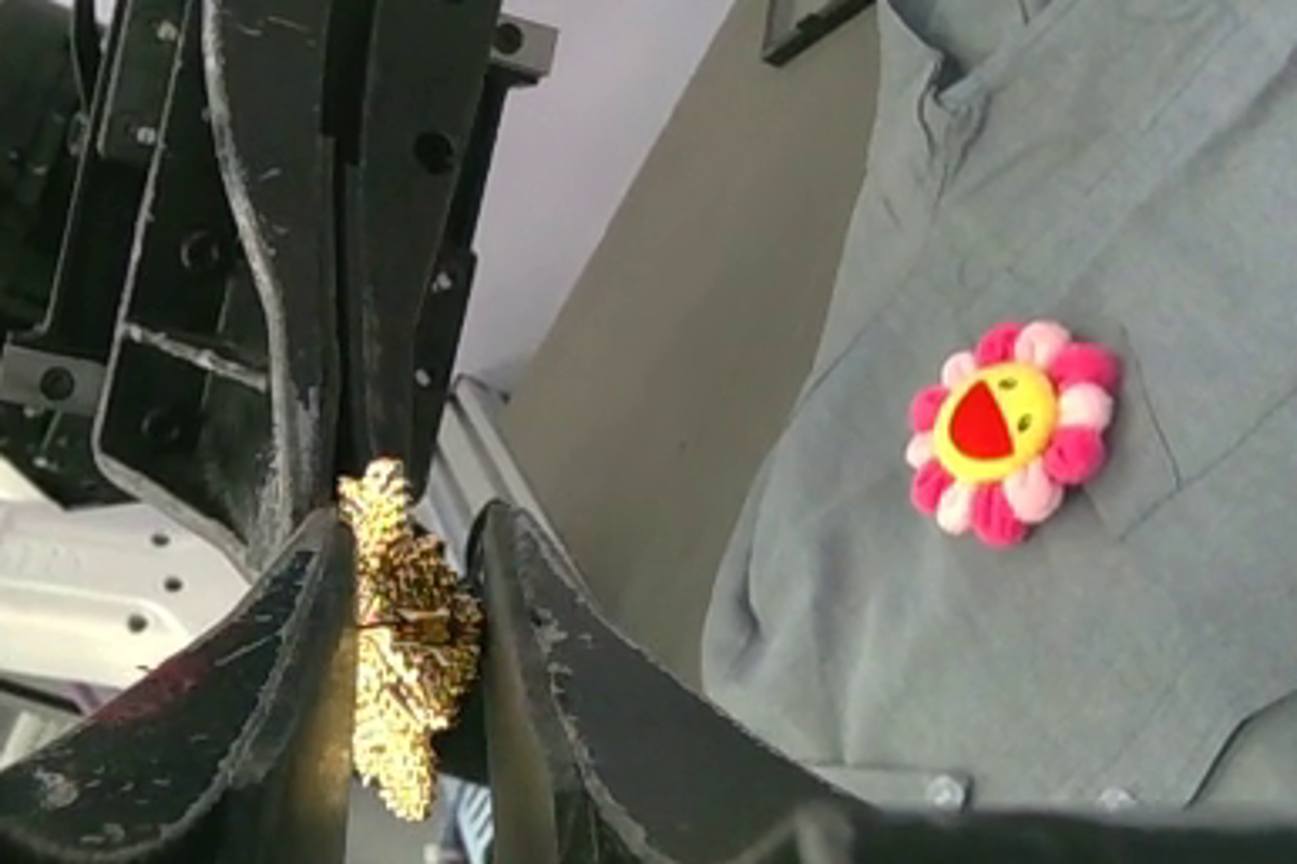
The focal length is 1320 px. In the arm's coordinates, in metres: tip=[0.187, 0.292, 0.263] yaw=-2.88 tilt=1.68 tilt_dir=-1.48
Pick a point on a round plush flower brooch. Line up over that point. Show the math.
Round plush flower brooch: pixel (1013, 418)
Spot straight below the gripper: (423, 532)
Offset right in the picture ≈ -0.034 m (measured parallel to the ground, though from here the point appears right of the landing spot)
Offset up in the picture ≈ 0.190 m
Picture right, in the arm's axes = (cos(yaw), sin(yaw)) = (cos(-2.88), sin(-2.88)) = (-0.966, -0.259)
Picture up, in the arm's axes = (-sin(yaw), cos(yaw)) = (0.259, -0.966)
Move = offset right · picture right + offset up · picture up = -0.034 · (-0.966, -0.259) + 0.190 · (0.259, -0.966) = (0.082, -0.175) m
Target = tip + move = (0.187, 0.292) + (0.082, -0.175) = (0.269, 0.117) m
Length of the move = √(0.082² + (-0.175)²) = 0.193 m
Lined up before the move (within 0.02 m)? 0.193 ≥ 0.02, so no
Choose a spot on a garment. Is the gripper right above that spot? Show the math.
Garment: pixel (1207, 109)
Spot straight below the gripper: (423, 532)
Offset right in the picture ≈ 0.059 m
Offset up in the picture ≈ 0.245 m
Picture right, in the arm's axes = (cos(yaw), sin(yaw)) = (cos(-2.88), sin(-2.88)) = (-0.966, -0.259)
Picture up, in the arm's axes = (-sin(yaw), cos(yaw)) = (0.259, -0.966)
Move = offset right · picture right + offset up · picture up = 0.059 · (-0.966, -0.259) + 0.245 · (0.259, -0.966) = (0.006, -0.252) m
Target = tip + move = (0.187, 0.292) + (0.006, -0.252) = (0.193, 0.040) m
Length of the move = √(0.006² + (-0.252)²) = 0.252 m
Lined up (within 0.02 m)? 0.252 ≥ 0.02, so no
